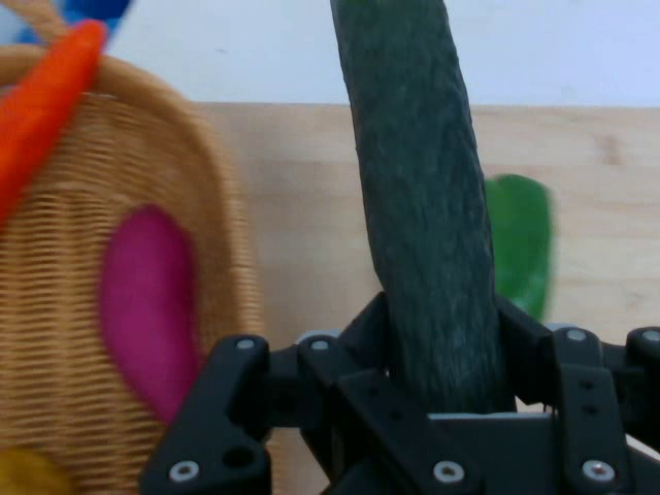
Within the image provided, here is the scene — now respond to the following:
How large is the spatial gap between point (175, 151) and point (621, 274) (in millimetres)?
259

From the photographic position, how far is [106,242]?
1.064 feet

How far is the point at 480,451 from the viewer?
4.32 inches

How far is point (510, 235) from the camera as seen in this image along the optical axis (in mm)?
295

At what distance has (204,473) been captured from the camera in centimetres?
10.1

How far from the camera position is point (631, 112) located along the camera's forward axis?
0.420m

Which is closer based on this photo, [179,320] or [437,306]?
[437,306]

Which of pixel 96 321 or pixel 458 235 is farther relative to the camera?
pixel 96 321

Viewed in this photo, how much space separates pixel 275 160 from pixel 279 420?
252 mm

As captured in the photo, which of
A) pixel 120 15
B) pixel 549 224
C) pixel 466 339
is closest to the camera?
pixel 466 339

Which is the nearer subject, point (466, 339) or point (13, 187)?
point (466, 339)

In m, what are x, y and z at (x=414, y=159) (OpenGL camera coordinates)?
(0.022, 0.023, -0.162)

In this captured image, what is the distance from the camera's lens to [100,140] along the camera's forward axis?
343 millimetres

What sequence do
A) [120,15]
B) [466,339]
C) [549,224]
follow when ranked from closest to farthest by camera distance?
[466,339] < [549,224] < [120,15]

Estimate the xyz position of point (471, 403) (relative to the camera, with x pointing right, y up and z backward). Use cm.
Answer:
(3.5, -3.9, -15.5)

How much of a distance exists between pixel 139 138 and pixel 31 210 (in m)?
0.070

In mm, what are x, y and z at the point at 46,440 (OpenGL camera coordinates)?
(-132, -91, -293)

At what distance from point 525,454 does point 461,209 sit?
0.070 m

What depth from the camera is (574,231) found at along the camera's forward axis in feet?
1.223

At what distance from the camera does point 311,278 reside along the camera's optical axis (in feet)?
1.111

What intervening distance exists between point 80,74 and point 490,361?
265 millimetres

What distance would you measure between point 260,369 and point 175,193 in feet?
0.700

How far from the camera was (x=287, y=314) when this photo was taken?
0.329m
